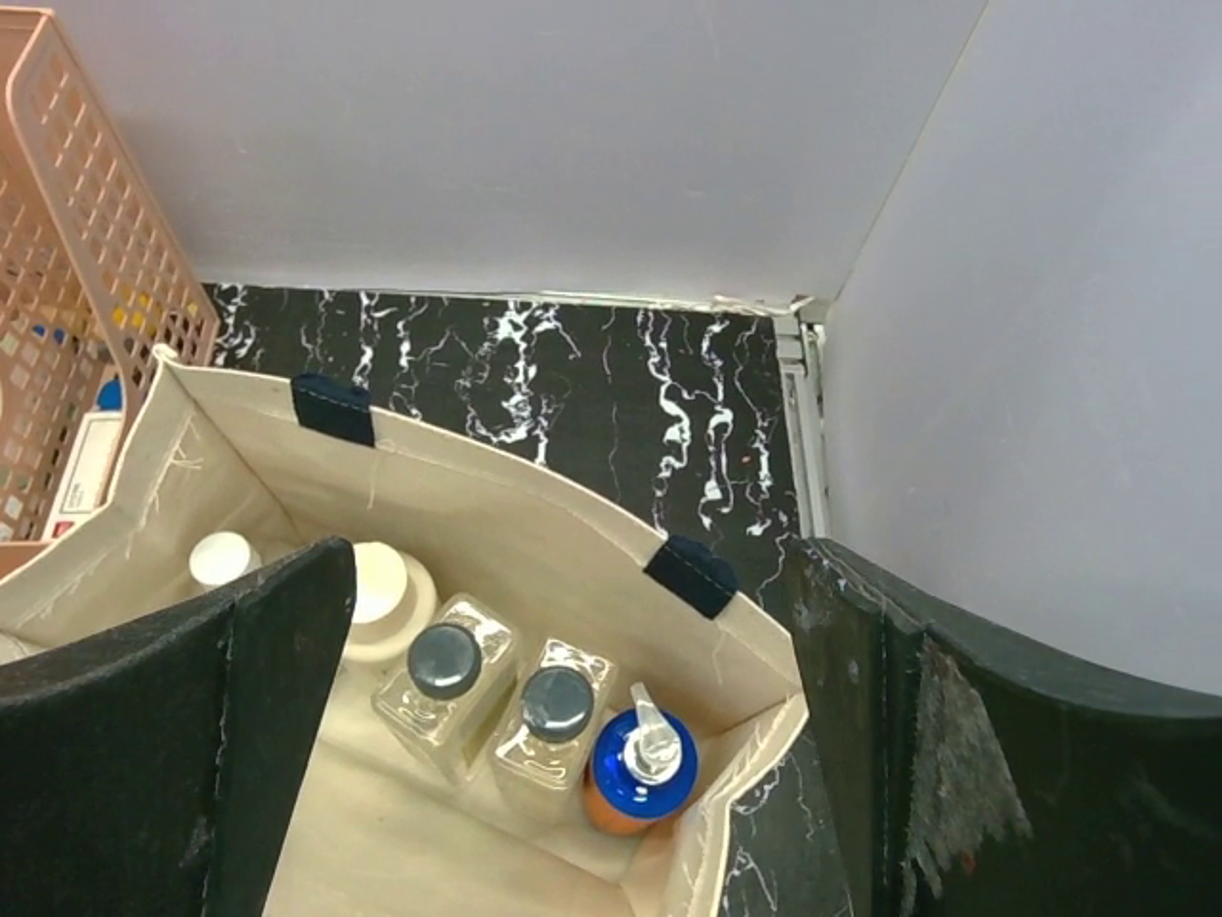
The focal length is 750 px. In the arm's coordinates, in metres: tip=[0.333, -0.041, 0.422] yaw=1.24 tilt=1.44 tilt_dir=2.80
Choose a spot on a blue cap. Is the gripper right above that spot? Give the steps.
Blue cap: at (617, 786)
Where the gripper would land: (550, 774)
Gap right in the picture ≈ 0.034 m
Gap up in the picture ≈ -0.002 m
Picture right, in the arm's axes = (cos(yaw), sin(yaw)) = (cos(1.24), sin(1.24)) = (0.325, 0.946)
Picture up, in the arm's axes = (-sin(yaw), cos(yaw)) = (-0.946, 0.325)
Move = gap right · picture right + gap up · picture up = 0.034 · (0.325, 0.946) + (-0.002) · (-0.946, 0.325) = (0.013, 0.032) m
Goal = tip + move = (0.333, -0.041) + (0.013, 0.032) = (0.346, -0.009) m
Distance to move = √(0.013² + 0.032²) = 0.035 m
Lined up (within 0.02 m)? 0.035 ≥ 0.02, so no
